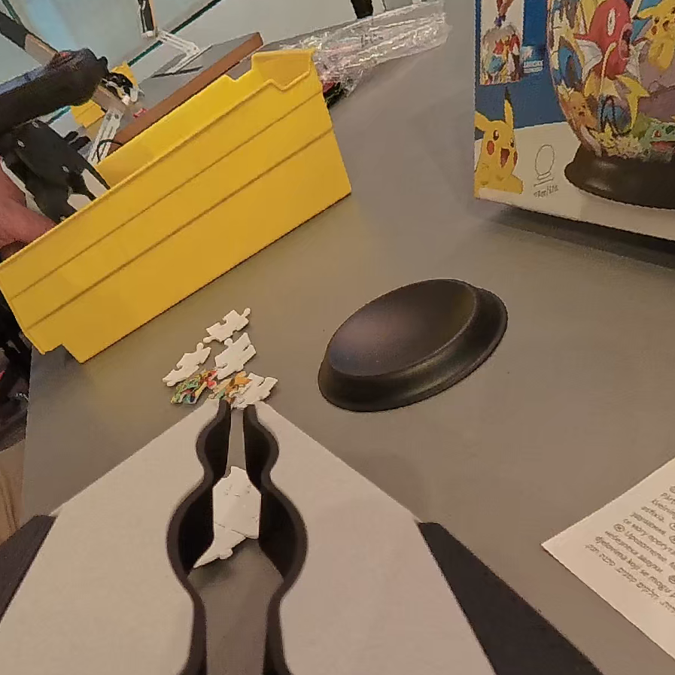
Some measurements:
Range to the spot at (553,214) (cm)? Reply in plain English.
Answer: Roughly 32.3cm from the viewpoint.
Range to the spot at (305,450) (cm)? Reply in plain English.
Answer: Roughly 11.1cm from the viewpoint.
Range to the spot at (496,218) (cm)? Reply in plain English.
Answer: Roughly 37.9cm from the viewpoint.
Range to the spot at (296,24) (cm)? Reply in plain English.
Answer: Roughly 496.5cm from the viewpoint.
Range to the spot at (144,279) (cm)? Reply in plain English.
Answer: Roughly 49.0cm from the viewpoint.
Range to the spot at (603,198) (cm)? Reply in plain English.
Answer: Roughly 29.2cm from the viewpoint.
what depth is the spot at (53,439) at
Report lengths in cm. Reply in plain English.
Answer: Its depth is about 39.8cm.
